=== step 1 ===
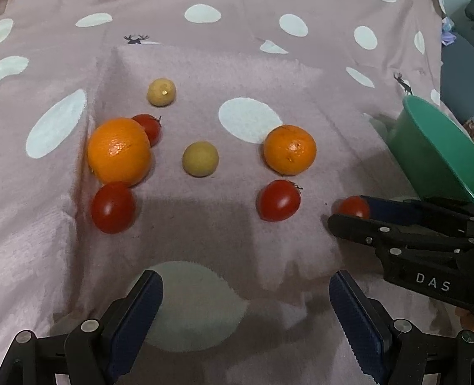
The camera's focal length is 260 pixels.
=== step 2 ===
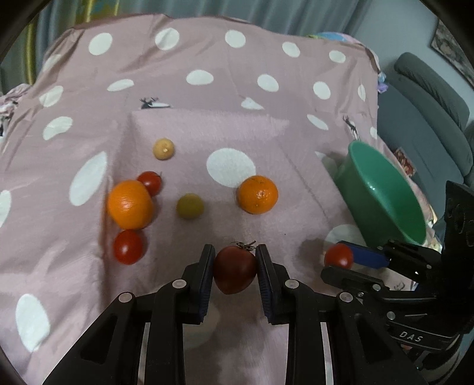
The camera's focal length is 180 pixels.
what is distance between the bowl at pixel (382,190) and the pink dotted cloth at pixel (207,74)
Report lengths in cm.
49.7 cm
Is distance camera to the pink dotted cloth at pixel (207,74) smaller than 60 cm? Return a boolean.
true
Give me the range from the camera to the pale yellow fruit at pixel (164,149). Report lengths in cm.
20.5 cm
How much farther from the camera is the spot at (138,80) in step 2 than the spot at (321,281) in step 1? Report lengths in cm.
17.1 cm
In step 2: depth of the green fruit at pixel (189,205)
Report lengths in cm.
17.1 cm
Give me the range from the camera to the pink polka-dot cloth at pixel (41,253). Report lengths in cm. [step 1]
10.6 cm
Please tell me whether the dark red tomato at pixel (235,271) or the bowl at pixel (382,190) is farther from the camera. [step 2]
the bowl
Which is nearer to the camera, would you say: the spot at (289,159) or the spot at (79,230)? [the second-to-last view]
the spot at (79,230)
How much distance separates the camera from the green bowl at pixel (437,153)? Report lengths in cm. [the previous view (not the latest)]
17.5 cm
